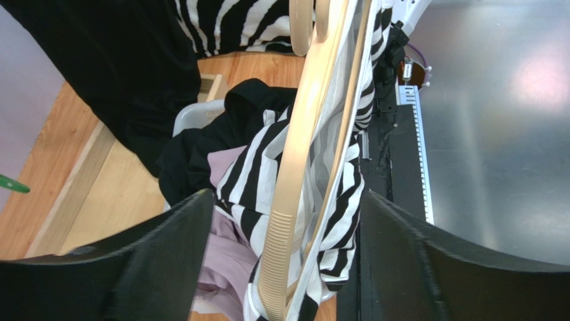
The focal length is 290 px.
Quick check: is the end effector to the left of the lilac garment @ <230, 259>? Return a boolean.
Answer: false
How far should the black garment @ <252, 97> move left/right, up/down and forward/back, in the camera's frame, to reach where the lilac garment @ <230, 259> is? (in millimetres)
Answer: 20 millimetres to the left; 217 millimetres down; 58 millimetres back
